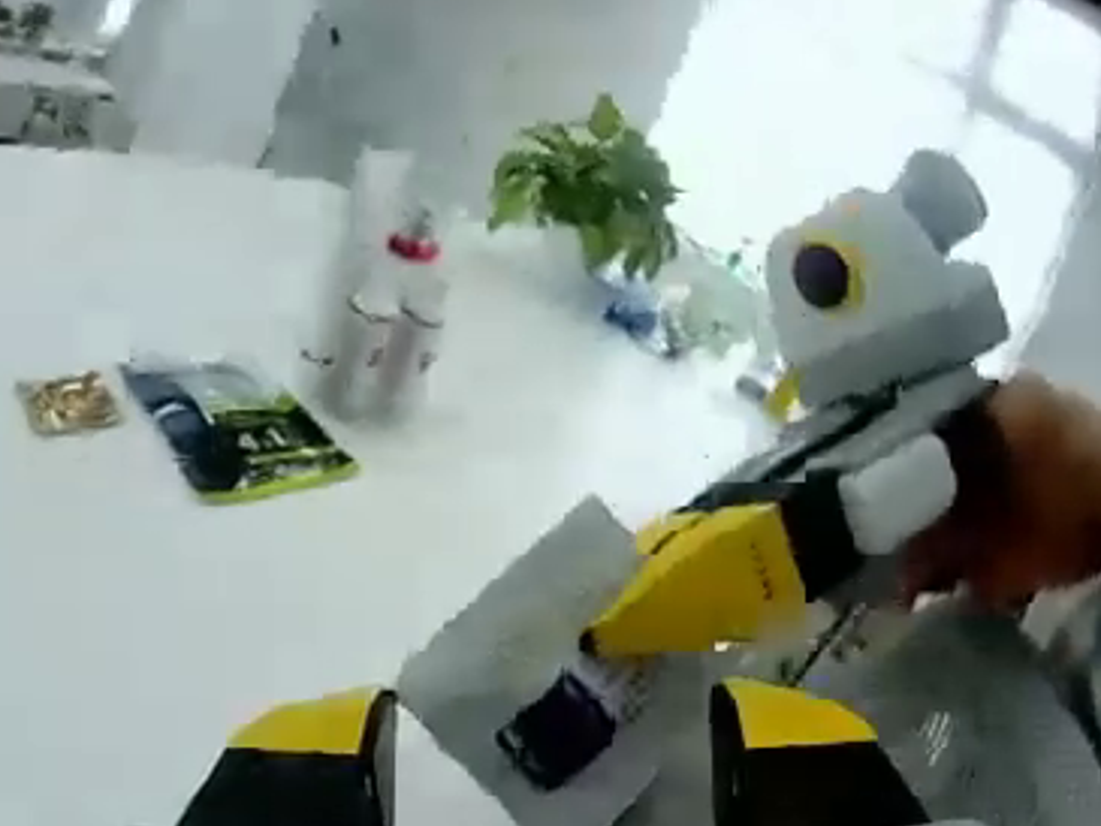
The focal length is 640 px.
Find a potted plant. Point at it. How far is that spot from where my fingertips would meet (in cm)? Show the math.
Where the fingertips would meet: pixel (533, 645), depth ~ 12.4 cm
Potted plant: pixel (586, 179), depth ~ 109.1 cm
Forward = object depth - fingertip depth = 109.1 - 12.4 = 96.7 cm
Right of the fingertips ~ 7.5 cm
Down from the fingertips ~ -44.5 cm
Straight-line distance = sqrt(forward**2 + right**2 + down**2) = sqrt(96.7**2 + 7.5**2 + (-44.5)**2) = 106.7 cm
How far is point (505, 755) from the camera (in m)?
0.12
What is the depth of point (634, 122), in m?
2.56
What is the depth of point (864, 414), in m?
0.17
